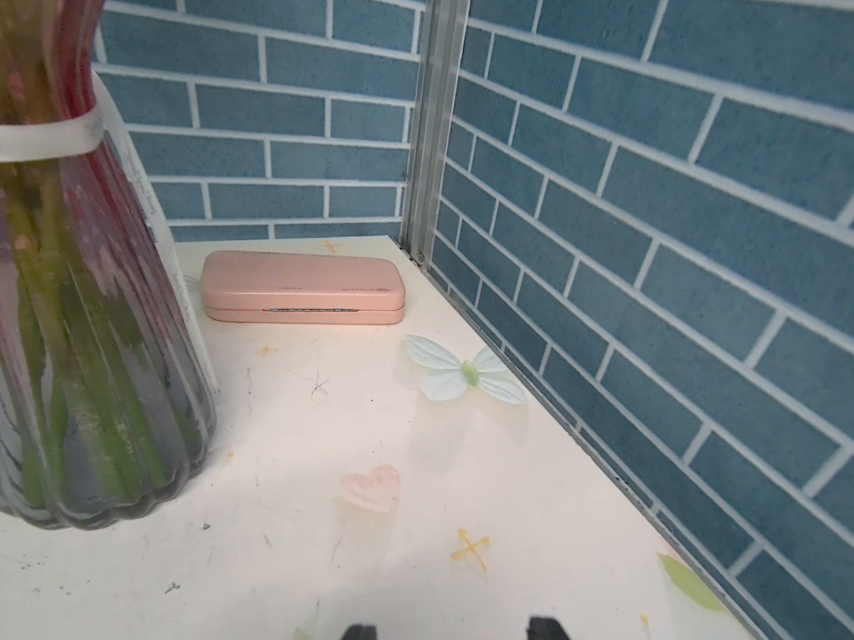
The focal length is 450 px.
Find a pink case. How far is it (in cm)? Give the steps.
Location: (303, 288)
Opposite edges: (202, 286), (406, 290)
Apparent span = √((406 - 202)² + (290 - 286)²) = 204 px
Real span ≈ 16.8 cm
Distance = focal length · real span / apparent span = 450 · 16.8 / 204 = 37.1 cm
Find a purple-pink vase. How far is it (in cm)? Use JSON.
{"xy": [23, 312], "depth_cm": 16.4}
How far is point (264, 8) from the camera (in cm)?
40.2
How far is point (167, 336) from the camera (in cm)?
20.5
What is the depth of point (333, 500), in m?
0.266
